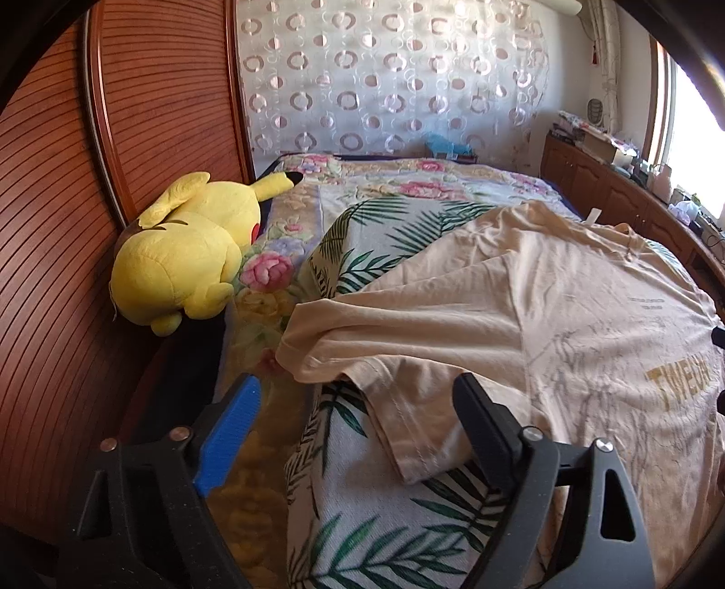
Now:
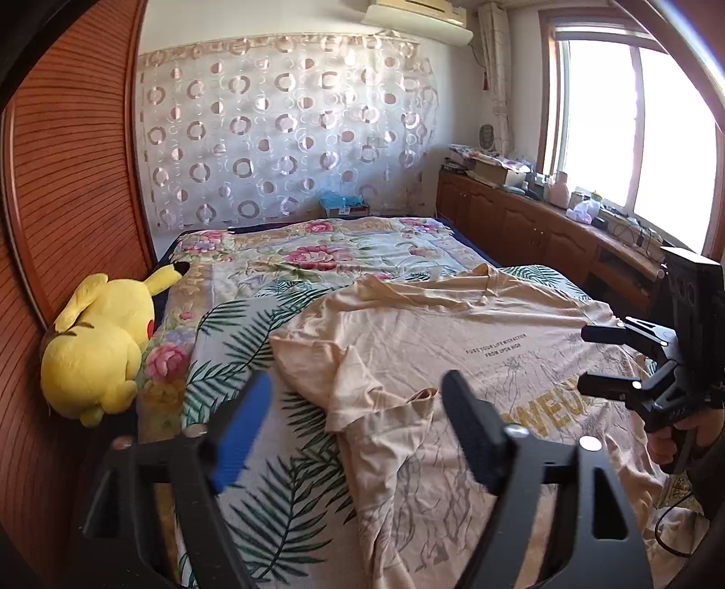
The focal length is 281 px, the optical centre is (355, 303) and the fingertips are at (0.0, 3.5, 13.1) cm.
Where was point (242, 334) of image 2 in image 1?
[408, 229]
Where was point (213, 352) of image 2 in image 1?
[373, 241]
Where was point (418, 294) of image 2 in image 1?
[582, 232]
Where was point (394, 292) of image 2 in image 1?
[562, 223]
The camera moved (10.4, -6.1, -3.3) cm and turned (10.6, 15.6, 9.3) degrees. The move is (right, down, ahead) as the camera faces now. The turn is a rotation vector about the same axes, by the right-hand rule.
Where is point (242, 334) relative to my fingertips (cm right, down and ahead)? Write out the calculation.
In image 1: (408, 229)
Lens distortion: too large to triangulate
Depth by eye ≈ 31.2 cm
Right of the camera ≈ -13.4 cm
Down from the camera ≈ 3.7 cm
From the fingertips = (right, down, depth) - fingertips = (-13.4, 3.7, 31.2) - (0.0, 3.5, 13.1) = (-13.4, 0.2, 18.1) cm
Between the fingers? no
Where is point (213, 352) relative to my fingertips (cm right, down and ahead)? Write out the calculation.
In image 1: (373, 241)
Lens distortion: too large to triangulate
Depth by eye ≈ 28.4 cm
Right of the camera ≈ -16.1 cm
Down from the camera ≈ 5.5 cm
From the fingertips = (right, down, depth) - fingertips = (-16.1, 5.5, 28.4) - (0.0, 3.5, 13.1) = (-16.1, 2.0, 15.3) cm
Between the fingers? no
